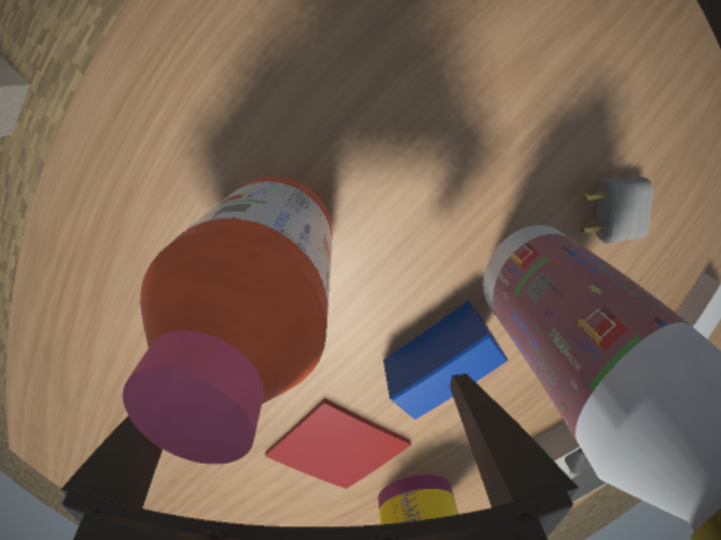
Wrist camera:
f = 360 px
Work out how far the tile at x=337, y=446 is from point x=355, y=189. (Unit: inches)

About 7.1 inches

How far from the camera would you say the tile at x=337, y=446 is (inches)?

About 9.3 inches

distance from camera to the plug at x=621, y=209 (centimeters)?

About 15.9 centimeters

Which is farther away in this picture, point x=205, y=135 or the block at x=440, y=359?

The block at x=440, y=359

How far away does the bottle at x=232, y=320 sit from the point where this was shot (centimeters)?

About 7.5 centimeters

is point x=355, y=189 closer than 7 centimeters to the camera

No

